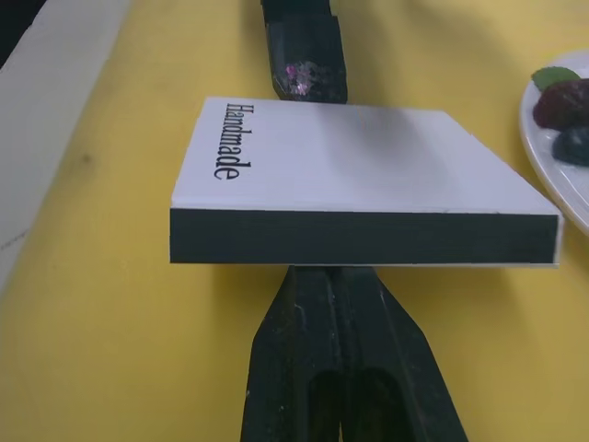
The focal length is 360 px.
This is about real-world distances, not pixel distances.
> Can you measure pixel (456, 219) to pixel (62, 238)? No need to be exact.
11 centimetres.
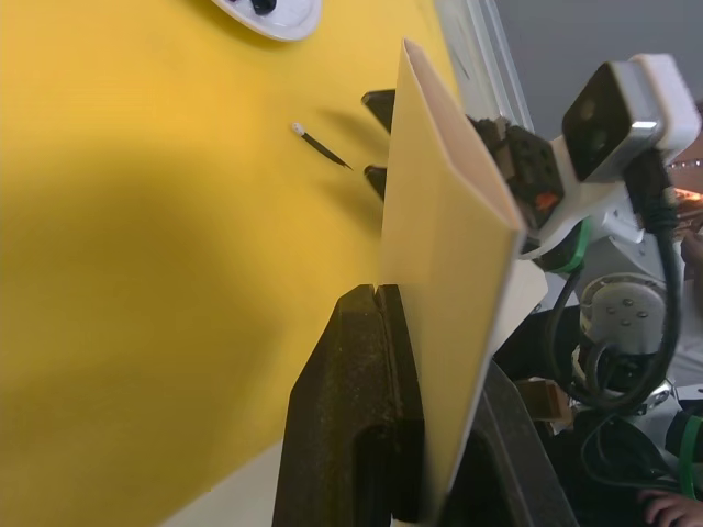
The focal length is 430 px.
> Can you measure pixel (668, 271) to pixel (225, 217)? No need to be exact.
17 centimetres.
